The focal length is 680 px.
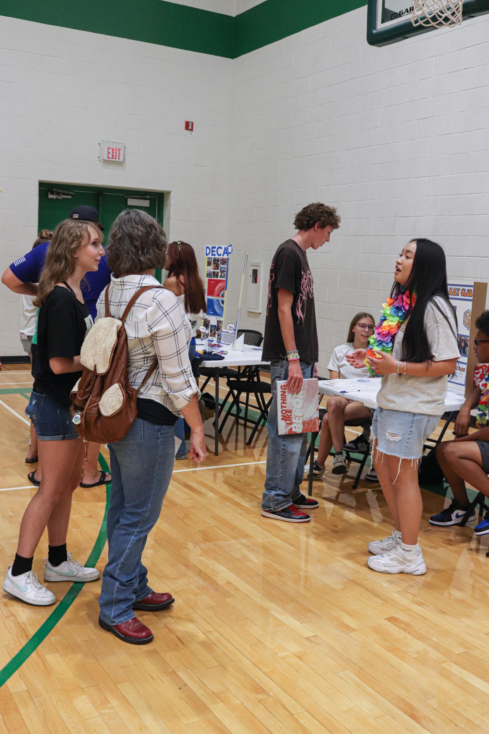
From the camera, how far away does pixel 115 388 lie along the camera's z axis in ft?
7.20

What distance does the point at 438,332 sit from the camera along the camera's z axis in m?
2.91

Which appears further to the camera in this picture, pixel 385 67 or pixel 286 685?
pixel 385 67

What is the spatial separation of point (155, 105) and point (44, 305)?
7.59m

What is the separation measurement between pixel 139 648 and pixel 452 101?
224 inches

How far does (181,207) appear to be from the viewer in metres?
9.77

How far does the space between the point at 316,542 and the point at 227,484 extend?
3.31 ft

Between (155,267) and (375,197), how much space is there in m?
5.48

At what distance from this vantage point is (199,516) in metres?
3.75

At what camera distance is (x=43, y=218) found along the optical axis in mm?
9016

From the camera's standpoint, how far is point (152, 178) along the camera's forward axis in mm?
9477

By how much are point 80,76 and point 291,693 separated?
848 centimetres

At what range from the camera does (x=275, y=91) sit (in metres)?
8.91

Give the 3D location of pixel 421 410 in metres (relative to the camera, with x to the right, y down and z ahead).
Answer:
(0.78, 0.19, 2.98)

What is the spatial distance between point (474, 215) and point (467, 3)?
277 cm

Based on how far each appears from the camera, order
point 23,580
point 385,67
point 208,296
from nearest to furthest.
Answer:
point 23,580, point 208,296, point 385,67

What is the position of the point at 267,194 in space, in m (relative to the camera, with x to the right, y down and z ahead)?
(0.31, -2.34, 9.16)

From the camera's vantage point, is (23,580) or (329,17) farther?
(329,17)

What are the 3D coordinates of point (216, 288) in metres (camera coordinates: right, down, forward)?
(-0.25, -0.68, 5.84)

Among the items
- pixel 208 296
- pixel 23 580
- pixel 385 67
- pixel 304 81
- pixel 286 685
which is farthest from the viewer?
pixel 304 81

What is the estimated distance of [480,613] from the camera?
2.79 meters

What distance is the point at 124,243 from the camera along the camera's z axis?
7.43 ft

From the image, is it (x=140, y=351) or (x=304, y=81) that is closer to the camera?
(x=140, y=351)
